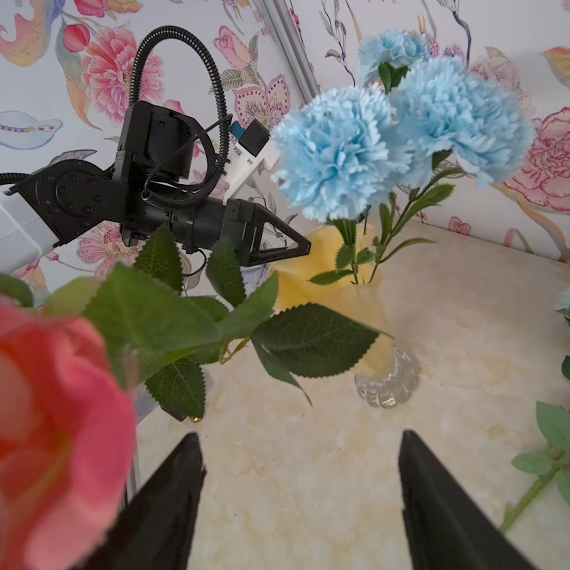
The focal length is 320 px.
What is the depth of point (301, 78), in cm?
64.3
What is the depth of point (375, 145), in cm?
17.6
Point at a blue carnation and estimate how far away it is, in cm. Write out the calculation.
Position in the image: (336, 141)
Opposite edges: (281, 186), (394, 125)
Span in pixels = √((394 - 281)² + (186 - 125)²) = 128 px
True span ≈ 7.3 cm
Distance = focal length · true span / span in pixels = 320 · 7.3 / 128 = 18.2 cm
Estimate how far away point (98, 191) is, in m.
0.286
